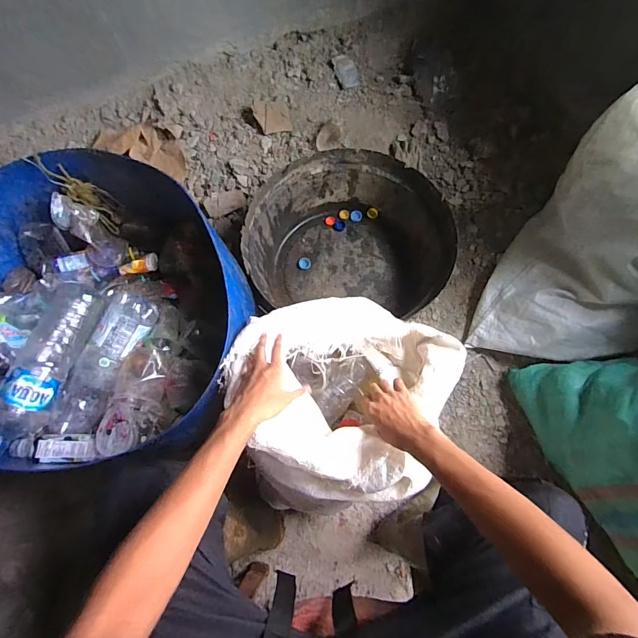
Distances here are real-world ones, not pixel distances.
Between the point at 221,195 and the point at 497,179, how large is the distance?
0.832 m

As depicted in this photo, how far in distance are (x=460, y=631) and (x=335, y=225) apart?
3.076 ft

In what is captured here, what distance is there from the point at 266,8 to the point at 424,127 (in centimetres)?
60.4

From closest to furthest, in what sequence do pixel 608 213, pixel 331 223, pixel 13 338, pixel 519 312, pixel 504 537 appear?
pixel 504 537 → pixel 13 338 → pixel 608 213 → pixel 519 312 → pixel 331 223

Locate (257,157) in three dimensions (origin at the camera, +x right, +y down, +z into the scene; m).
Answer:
(-0.194, -0.509, 1.181)

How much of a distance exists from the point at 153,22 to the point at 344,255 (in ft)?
2.859

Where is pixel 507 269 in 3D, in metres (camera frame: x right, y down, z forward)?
(0.510, -0.134, 1.015)

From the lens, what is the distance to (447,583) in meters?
0.477

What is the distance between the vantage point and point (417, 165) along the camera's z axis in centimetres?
113.4

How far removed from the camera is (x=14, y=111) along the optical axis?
1.150 metres

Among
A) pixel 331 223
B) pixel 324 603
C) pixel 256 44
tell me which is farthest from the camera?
pixel 256 44

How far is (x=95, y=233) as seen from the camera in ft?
2.537

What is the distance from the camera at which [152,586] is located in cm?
34.9

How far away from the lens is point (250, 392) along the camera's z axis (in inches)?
19.86

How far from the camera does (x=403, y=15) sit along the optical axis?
1.254 m

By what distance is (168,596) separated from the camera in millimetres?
361

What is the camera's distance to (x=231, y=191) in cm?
113.8

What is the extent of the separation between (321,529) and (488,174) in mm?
1100

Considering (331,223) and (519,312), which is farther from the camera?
(331,223)

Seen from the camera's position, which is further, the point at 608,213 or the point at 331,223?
the point at 331,223

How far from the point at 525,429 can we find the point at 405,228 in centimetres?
62.0

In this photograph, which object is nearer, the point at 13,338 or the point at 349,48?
the point at 13,338

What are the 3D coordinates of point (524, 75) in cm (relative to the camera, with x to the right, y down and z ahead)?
(68.1, -80.7, 124.1)
